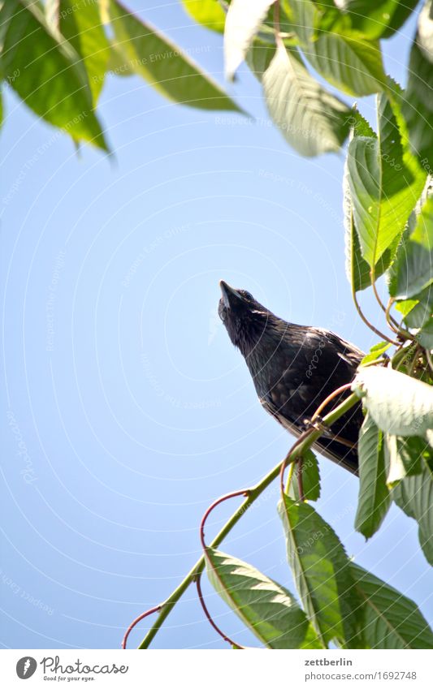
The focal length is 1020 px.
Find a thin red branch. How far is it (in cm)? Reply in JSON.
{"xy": [214, 506], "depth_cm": 67.9}
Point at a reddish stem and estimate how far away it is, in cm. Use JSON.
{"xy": [210, 617], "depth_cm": 67.1}
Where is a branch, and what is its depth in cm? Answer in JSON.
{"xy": [243, 507], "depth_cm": 67.0}
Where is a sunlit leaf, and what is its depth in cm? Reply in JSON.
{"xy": [382, 184], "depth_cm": 66.0}
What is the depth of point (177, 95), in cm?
53.9
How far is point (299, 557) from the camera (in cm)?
68.2
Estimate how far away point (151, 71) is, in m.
0.549
